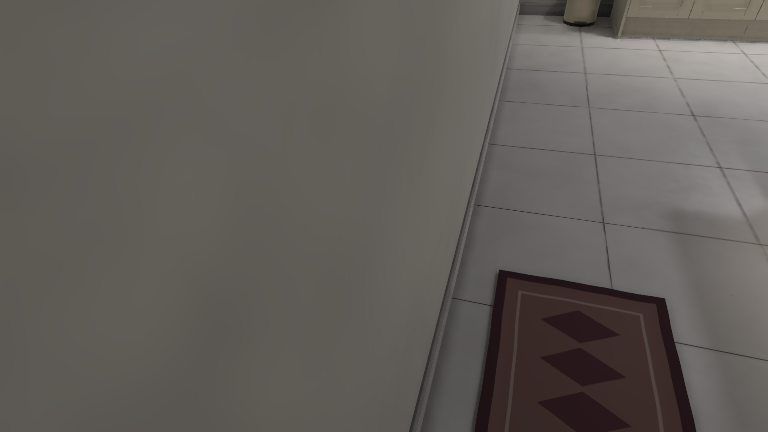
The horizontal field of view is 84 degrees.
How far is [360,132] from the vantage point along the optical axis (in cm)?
36.9

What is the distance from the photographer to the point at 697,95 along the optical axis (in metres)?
2.388

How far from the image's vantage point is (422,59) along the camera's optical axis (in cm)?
55.1

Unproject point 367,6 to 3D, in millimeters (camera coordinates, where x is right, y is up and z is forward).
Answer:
(-13, 167, 341)

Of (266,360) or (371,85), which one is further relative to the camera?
(371,85)

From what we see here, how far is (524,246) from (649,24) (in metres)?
2.589

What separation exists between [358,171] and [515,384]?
3.198 feet

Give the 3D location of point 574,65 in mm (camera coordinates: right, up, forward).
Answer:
(1254, 990, 2817)

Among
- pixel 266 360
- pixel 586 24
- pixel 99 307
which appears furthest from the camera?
pixel 586 24

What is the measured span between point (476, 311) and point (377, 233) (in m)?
0.956

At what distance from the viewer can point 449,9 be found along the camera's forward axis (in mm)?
678

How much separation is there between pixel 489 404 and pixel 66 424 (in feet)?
3.627

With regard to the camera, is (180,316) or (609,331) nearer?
(180,316)

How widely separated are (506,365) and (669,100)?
6.579 ft

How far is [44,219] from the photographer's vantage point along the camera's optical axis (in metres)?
0.124

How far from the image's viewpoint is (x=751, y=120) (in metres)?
2.145

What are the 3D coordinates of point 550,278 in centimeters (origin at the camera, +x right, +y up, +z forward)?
(54.8, -20.6, 140.7)

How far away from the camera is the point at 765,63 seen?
267.6 centimetres

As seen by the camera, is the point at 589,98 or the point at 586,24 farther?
the point at 586,24

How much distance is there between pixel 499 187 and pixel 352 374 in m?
1.495

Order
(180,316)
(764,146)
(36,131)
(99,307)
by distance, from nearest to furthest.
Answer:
1. (36,131)
2. (99,307)
3. (180,316)
4. (764,146)

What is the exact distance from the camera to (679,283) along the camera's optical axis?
4.513 feet

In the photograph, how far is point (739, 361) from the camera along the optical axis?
1.159m
